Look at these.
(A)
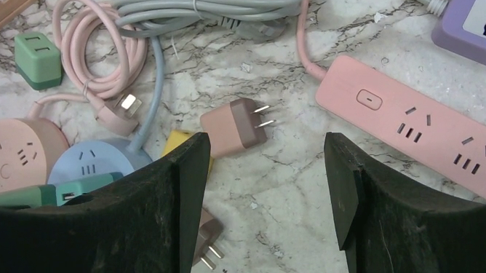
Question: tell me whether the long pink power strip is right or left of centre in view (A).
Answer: right

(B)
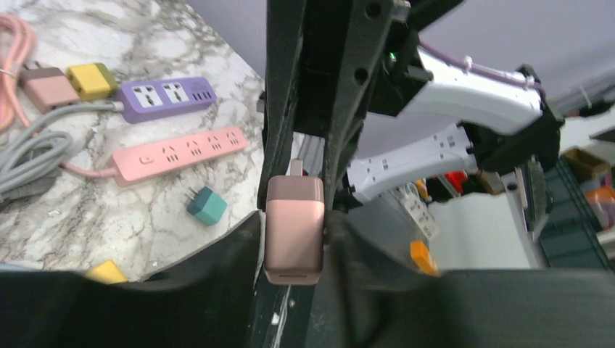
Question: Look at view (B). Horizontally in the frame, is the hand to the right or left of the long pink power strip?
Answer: right

